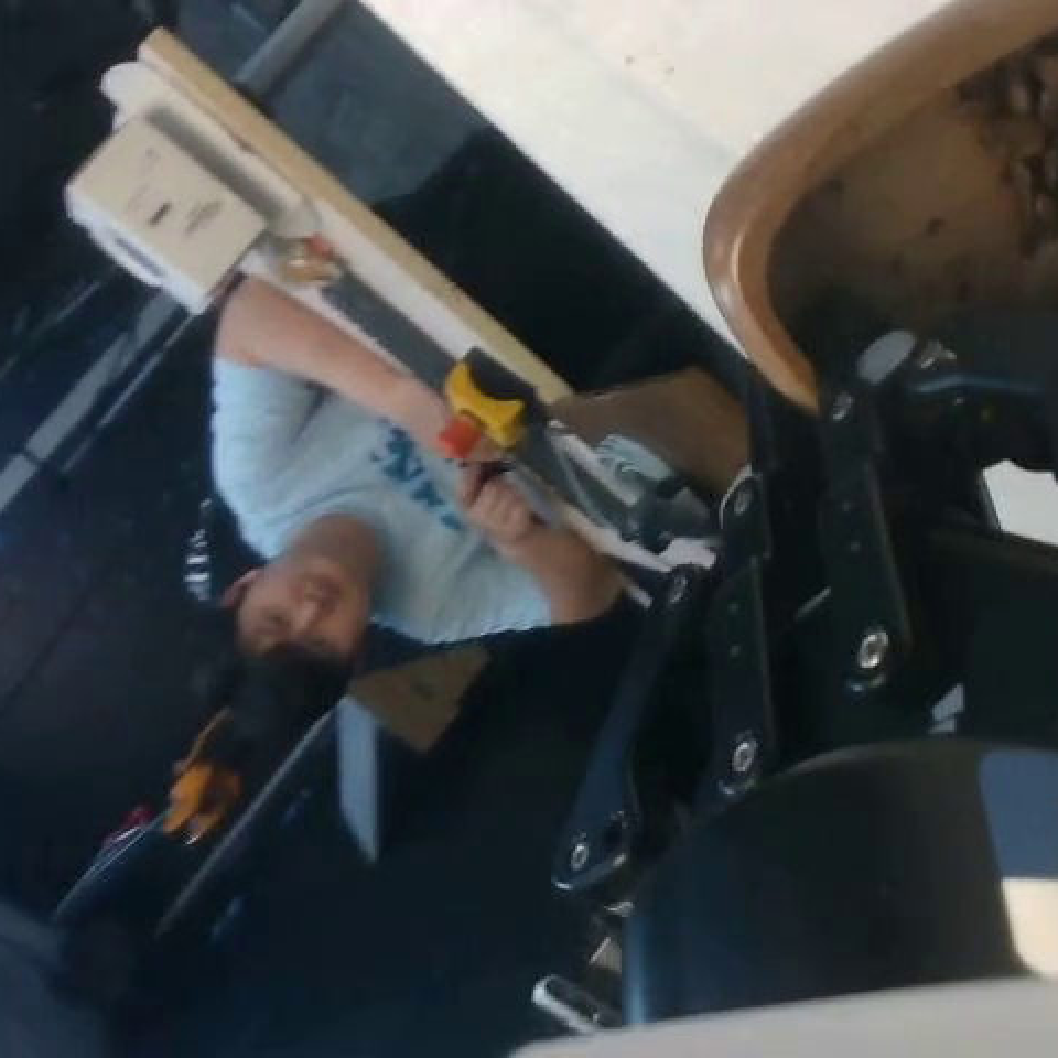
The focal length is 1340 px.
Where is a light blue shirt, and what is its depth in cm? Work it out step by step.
Position in the image: (300, 452)
Edge pixels: (211, 424), (548, 612)
Size in pixels = √((548 − 211)² + (612 − 424)²) = 386 px
Actual size ≈ 52.6 cm
Distance from the camera = focal length × actual size ÷ size in pixels = 1340 × 52.6 ÷ 386 = 182.6 cm
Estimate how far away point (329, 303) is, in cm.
152.0
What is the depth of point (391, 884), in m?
3.348
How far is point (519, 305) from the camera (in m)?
1.489
